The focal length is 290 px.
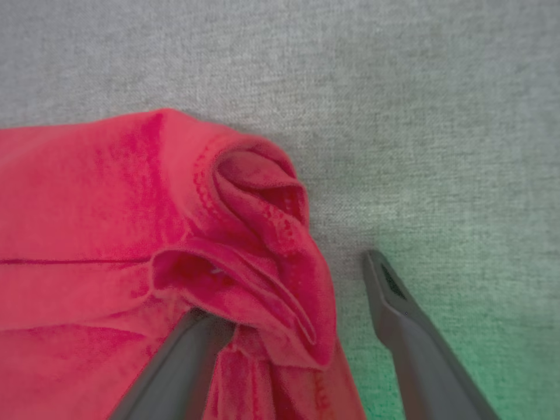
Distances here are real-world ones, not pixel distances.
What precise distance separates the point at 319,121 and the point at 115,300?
87 millimetres

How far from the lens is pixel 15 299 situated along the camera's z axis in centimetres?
10.7

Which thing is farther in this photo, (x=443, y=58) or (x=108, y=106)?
(x=108, y=106)

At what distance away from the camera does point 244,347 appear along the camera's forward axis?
9.0cm

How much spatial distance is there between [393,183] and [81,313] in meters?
0.109

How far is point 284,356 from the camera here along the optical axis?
8.5cm

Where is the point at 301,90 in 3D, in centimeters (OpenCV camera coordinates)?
(0.7, -4.0, 9.5)

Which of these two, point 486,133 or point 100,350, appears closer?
point 486,133

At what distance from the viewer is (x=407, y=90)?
0.289 feet

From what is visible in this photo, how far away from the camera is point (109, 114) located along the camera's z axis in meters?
0.110

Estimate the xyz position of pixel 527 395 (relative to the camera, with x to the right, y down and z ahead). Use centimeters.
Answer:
(7.2, 5.4, 7.7)

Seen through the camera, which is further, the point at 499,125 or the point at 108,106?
the point at 108,106

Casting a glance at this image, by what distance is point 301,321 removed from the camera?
8.3 cm

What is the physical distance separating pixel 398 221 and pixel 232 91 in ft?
0.230

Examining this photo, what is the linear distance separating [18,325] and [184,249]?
0.079m

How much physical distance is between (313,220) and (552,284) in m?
0.071

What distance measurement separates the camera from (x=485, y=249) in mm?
81

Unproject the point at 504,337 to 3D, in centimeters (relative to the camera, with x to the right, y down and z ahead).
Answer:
(6.5, 3.7, 7.9)

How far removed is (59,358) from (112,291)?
44 millimetres

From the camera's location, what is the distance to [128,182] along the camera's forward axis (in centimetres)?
9.9

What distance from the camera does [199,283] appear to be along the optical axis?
0.281 feet
